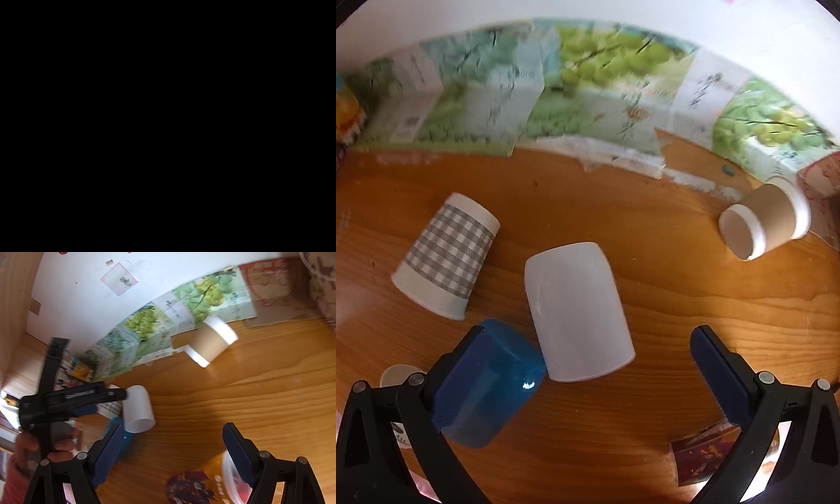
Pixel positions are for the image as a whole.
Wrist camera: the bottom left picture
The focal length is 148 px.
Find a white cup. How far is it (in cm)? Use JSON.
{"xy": [138, 407], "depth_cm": 28.0}
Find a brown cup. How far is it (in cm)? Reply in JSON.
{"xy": [210, 342], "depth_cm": 23.4}
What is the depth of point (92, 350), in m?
0.54
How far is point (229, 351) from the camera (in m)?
0.26
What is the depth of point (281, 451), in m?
0.15
